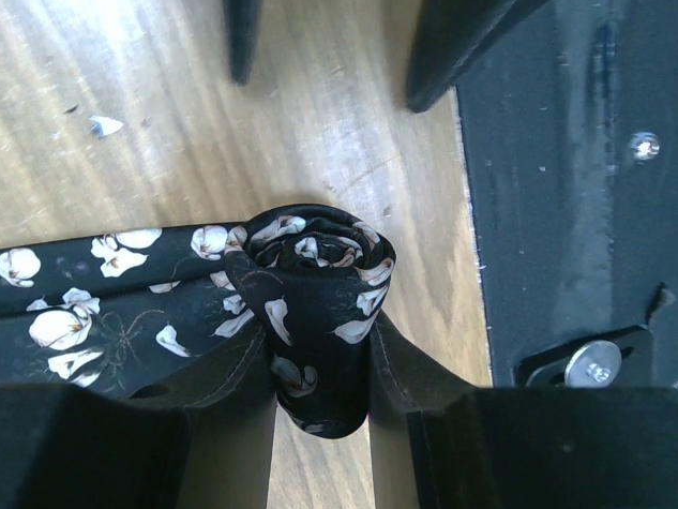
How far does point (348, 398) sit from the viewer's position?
0.370 ft

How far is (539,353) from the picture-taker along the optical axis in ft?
0.636

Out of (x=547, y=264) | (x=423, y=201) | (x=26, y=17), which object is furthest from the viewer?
(x=547, y=264)

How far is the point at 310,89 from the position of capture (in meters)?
0.135

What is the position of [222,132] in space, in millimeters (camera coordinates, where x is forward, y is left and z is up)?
(133, 37, 39)

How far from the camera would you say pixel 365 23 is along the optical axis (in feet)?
0.436

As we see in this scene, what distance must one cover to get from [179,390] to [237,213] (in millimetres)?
78

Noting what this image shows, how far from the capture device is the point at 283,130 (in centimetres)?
13.7

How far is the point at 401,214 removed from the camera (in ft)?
0.513

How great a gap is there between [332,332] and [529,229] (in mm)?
109

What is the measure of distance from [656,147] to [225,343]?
0.184 m

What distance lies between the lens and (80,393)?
0.130 ft

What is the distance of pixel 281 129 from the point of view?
13.7cm

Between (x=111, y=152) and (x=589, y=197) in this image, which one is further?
(x=589, y=197)

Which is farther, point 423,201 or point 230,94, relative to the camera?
point 423,201

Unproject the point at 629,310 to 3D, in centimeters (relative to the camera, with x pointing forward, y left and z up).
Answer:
(19.5, -13.8, -2.6)

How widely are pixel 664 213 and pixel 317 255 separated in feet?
0.530
